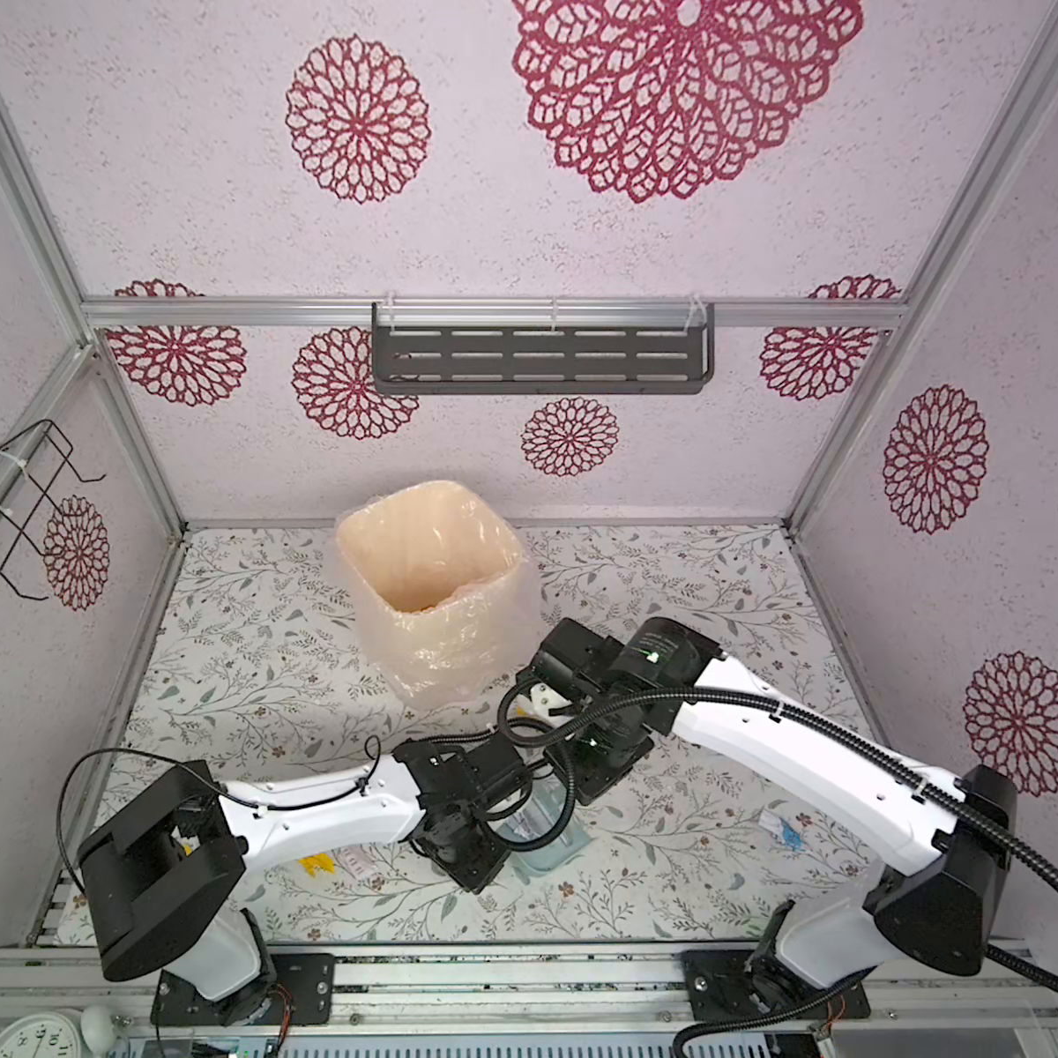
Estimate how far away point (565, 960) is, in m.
0.792
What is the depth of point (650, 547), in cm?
121.0
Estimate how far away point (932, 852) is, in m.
0.416
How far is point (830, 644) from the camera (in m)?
1.074
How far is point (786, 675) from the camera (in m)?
1.034
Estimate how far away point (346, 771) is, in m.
0.553
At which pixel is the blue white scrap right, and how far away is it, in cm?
(776, 824), 86.9 cm
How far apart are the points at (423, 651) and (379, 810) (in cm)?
27.6
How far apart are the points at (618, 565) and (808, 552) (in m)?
0.391
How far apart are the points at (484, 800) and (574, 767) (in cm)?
10.0
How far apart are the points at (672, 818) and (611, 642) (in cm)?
42.9
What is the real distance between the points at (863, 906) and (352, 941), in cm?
55.8
